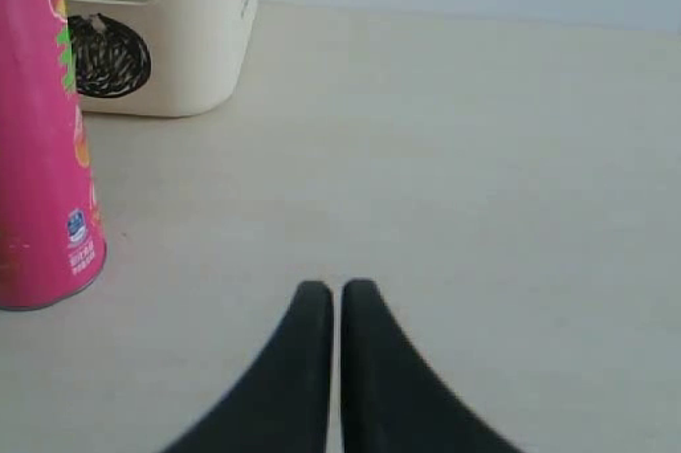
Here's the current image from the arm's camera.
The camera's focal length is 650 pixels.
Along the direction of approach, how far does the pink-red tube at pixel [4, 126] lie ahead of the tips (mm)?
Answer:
Looks like 153 millimeters.
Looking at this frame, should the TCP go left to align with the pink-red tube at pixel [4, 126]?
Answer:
Yep
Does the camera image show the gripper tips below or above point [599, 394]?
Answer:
The gripper tips appear above point [599, 394] in the camera image.
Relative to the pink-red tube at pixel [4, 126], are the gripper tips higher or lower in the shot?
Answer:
In the shot, the gripper tips appear lower than the pink-red tube at pixel [4, 126].
